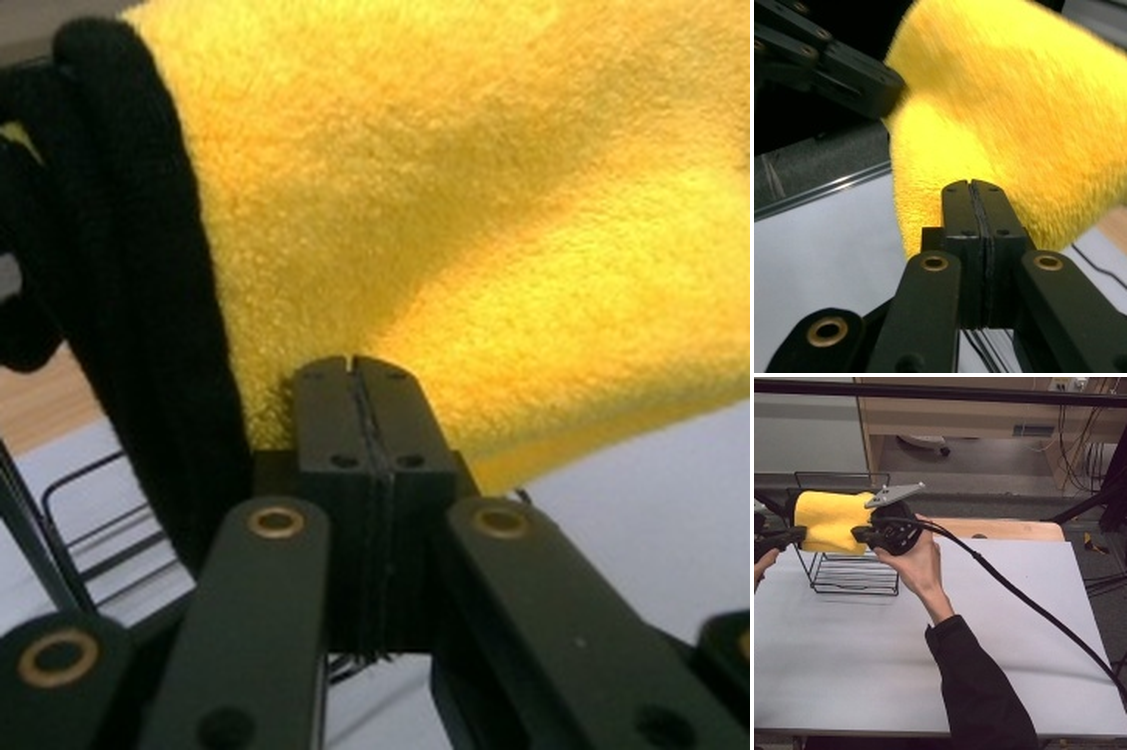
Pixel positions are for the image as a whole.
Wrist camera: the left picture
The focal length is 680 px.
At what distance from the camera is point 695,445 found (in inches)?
16.94

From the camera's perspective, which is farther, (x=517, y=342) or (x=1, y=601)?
(x=1, y=601)

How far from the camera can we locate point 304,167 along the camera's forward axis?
0.304 ft

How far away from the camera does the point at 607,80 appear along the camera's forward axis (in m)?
0.128

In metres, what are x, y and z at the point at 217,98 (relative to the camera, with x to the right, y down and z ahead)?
(-0.021, -0.037, 0.088)

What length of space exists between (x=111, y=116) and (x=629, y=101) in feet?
0.281

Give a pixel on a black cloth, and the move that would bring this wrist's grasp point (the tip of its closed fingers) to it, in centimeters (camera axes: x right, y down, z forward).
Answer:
[116, 313], offset (-2.6, -1.5, -3.0)

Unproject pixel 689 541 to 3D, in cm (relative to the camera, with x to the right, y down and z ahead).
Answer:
(16.3, 8.8, 38.3)

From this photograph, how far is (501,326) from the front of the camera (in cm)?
11.1

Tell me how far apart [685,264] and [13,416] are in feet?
1.325

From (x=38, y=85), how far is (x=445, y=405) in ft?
0.235

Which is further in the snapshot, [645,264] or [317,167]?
[645,264]

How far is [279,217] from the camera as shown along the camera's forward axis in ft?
0.302

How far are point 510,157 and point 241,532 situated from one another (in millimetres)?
89

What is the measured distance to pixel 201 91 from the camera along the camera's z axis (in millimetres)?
88

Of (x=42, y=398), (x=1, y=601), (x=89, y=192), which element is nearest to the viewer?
(x=89, y=192)

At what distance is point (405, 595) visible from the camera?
7.9cm

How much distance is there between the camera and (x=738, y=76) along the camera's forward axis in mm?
125
